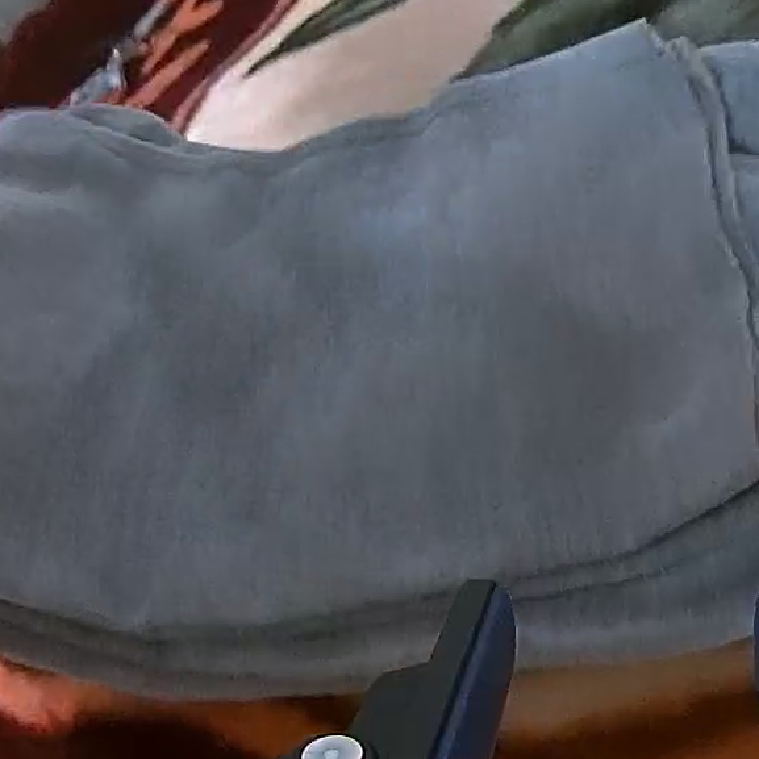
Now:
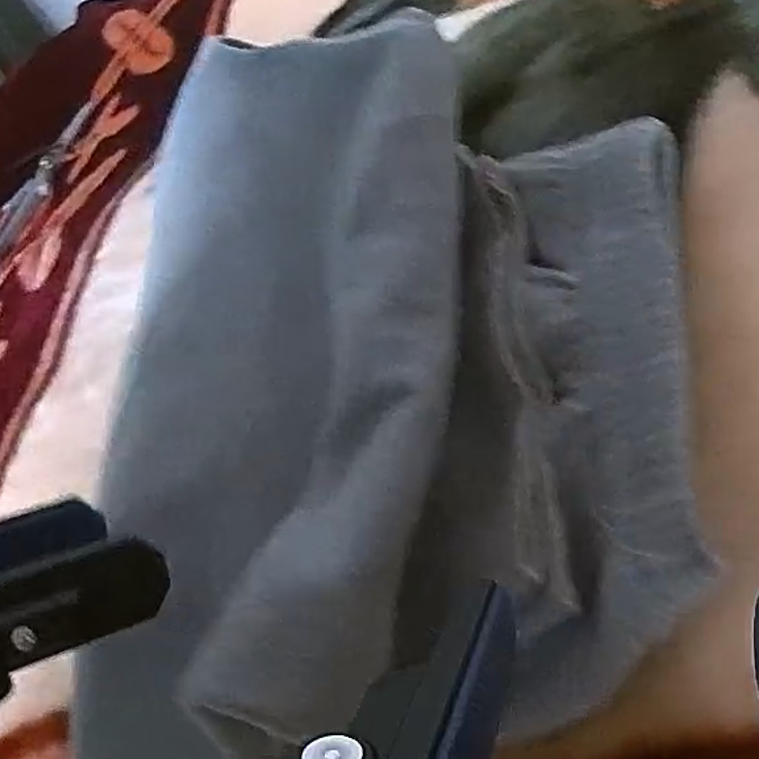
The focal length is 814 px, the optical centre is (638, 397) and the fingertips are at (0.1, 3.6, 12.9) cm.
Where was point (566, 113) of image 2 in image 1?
[744, 16]
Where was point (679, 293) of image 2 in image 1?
out of view
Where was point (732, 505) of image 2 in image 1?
out of view
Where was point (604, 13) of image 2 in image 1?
out of view
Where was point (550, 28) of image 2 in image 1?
out of view
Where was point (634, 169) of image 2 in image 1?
out of view
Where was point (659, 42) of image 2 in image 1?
out of view
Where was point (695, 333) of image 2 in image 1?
out of view
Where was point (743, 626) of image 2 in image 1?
out of view
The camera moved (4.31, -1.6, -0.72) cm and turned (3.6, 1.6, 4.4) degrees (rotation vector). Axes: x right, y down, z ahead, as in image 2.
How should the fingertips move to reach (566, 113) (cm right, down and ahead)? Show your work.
Match in image 1: (744, 16)
Lens distortion: too large to triangulate
Depth: about 26.5 cm
Right of the camera: about -2.5 cm
Down from the camera: about -9.7 cm
From the fingertips = (right, down, depth) - fingertips = (-2.5, -9.7, 26.5) - (0.1, 3.6, 12.9) = (-2.6, -13.3, 13.6) cm
Would closing now pinch that exact spot? no
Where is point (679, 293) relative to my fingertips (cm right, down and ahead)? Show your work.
Match in image 1: out of view, so can't triangulate
Depth: about 19.3 cm
Right of the camera = (x - centre x) * depth / focal length = (679 - 638) * 19.3 / 814 = 1.0 cm
Down from the camera = (y - centre y) * depth / focal length = (293 - 397) * 19.3 / 814 = -2.5 cm
From the fingertips = (right, down, depth) - fingertips = (1.0, -2.5, 19.3) - (0.1, 3.6, 12.9) = (0.9, -6.1, 6.4) cm
Would closing now pinch that exact spot? no
